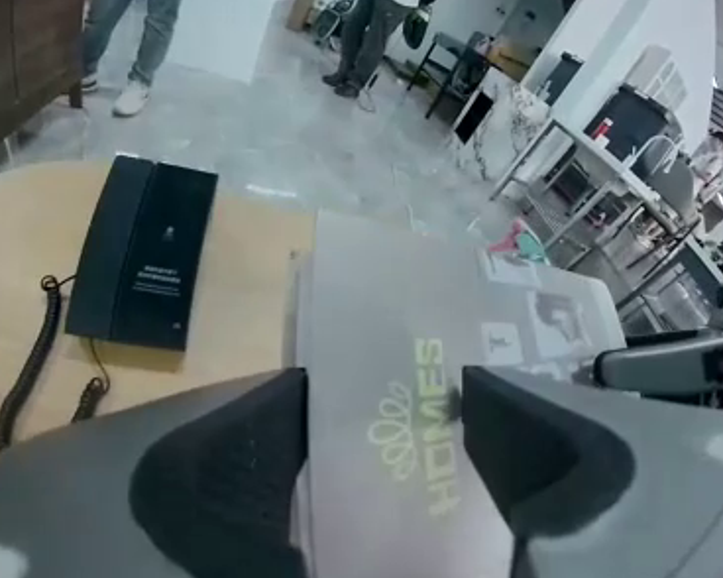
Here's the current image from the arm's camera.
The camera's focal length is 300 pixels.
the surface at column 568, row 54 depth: 1.68 m
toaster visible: no
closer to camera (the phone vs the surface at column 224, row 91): the phone
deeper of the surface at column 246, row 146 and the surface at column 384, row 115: the surface at column 384, row 115
